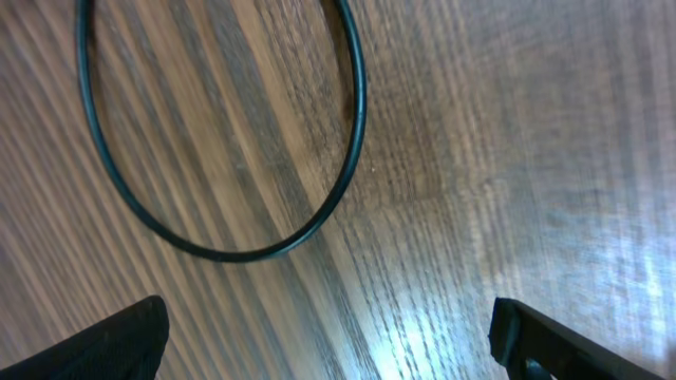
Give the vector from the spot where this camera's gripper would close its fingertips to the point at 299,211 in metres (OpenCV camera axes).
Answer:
(-0.012, -0.027, 0.023)

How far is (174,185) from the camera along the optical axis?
12.6 cm

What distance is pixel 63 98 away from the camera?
0.416 feet

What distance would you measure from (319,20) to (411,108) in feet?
0.123

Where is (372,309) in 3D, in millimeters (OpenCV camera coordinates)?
(13, 43, 122)

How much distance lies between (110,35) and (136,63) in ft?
0.042

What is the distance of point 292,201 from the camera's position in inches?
4.63

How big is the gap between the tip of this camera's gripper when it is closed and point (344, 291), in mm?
28

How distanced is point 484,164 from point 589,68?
0.117 feet

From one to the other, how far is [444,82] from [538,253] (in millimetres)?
60

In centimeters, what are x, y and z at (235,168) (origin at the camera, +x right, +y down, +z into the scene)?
(-3.5, -0.7, 11.9)

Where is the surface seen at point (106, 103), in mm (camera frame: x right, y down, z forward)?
(-83, -31, 123)

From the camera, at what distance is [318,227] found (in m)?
0.113

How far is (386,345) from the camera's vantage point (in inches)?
4.93

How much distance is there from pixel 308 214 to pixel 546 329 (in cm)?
7.4

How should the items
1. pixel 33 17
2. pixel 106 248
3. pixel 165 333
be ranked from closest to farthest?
pixel 165 333 < pixel 33 17 < pixel 106 248

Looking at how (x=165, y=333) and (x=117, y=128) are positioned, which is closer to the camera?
(x=165, y=333)

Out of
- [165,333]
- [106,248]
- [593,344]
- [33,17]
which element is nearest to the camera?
[593,344]

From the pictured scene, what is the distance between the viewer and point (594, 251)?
0.101m

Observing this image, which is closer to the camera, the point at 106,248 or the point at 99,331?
the point at 99,331

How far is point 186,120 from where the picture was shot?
4.65 inches

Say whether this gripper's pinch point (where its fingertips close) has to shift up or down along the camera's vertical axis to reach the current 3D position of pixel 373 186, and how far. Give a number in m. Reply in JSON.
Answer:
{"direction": "up", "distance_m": 0.036}

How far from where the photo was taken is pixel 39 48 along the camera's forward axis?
0.123 metres

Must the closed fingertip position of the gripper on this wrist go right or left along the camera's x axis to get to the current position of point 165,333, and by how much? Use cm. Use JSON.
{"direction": "left", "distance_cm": 4.7}

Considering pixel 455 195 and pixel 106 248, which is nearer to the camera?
pixel 455 195

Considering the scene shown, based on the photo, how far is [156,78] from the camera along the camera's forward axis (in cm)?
11.6

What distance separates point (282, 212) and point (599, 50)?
0.102 metres
